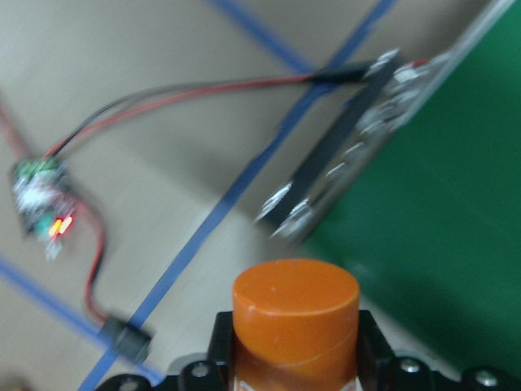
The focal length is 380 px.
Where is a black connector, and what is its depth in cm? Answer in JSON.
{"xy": [131, 341], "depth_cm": 28.8}
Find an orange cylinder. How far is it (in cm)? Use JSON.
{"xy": [295, 305], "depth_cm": 11.6}
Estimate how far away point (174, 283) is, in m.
0.284
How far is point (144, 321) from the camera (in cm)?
28.8
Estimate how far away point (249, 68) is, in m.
0.266
